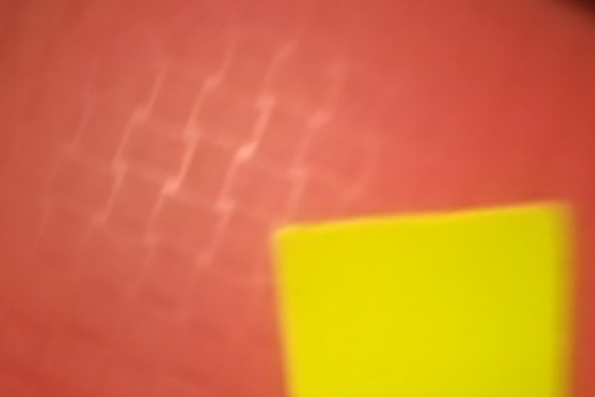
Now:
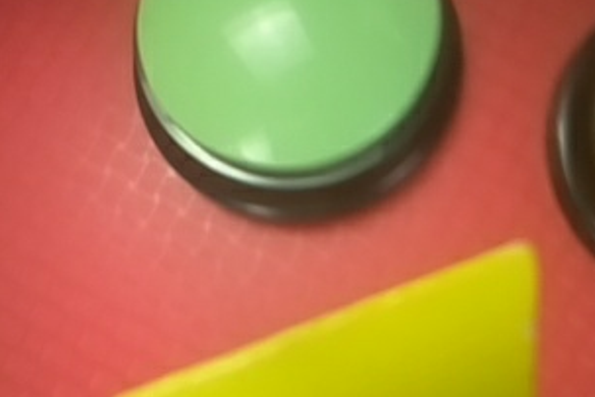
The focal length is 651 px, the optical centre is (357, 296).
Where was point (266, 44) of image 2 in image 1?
out of view
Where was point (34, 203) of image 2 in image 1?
[240, 58]
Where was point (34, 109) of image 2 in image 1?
out of view
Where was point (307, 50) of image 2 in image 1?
out of view
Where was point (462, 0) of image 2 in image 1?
out of view
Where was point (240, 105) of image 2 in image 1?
out of view
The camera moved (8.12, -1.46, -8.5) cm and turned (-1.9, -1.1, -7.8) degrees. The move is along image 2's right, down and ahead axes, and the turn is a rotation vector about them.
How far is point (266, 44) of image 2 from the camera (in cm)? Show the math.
In image 1: out of view, so can't triangulate
Depth by eye ≈ 14.6 cm
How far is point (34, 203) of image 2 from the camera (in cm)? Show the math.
In image 1: (240, 58)
Lens distortion: too large to triangulate
Depth by eye ≈ 18.1 cm
